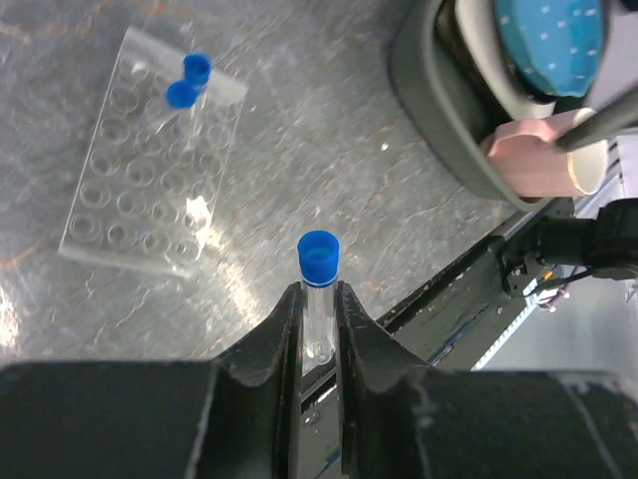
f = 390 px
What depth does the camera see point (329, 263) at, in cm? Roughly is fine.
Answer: 12
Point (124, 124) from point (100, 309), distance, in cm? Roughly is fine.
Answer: 12
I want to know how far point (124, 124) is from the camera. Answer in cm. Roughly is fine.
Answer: 25
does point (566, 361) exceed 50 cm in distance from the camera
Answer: yes
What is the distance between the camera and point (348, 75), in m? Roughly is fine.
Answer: 0.35
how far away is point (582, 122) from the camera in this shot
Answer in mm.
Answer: 99
